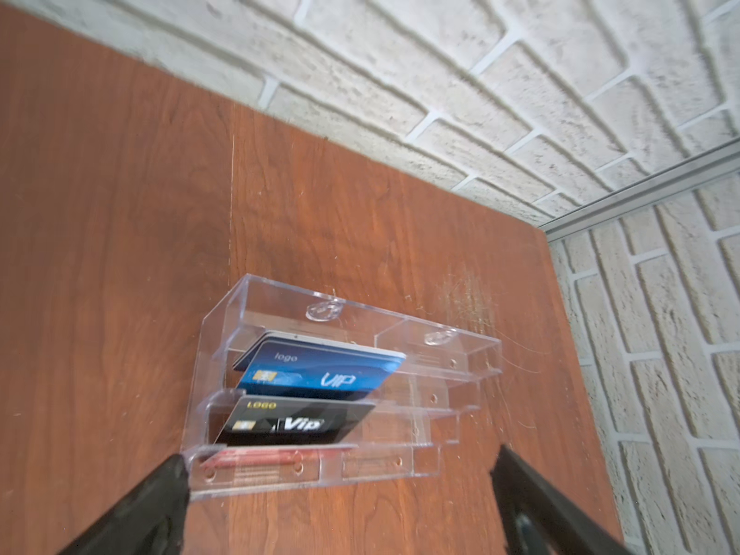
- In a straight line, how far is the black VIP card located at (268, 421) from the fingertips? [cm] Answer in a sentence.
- The black VIP card located at (268, 421) sits 9.3 cm from the gripper's fingertips.
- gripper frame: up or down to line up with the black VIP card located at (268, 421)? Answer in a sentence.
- In the gripper frame, the vertical direction toward the black VIP card located at (268, 421) is down.
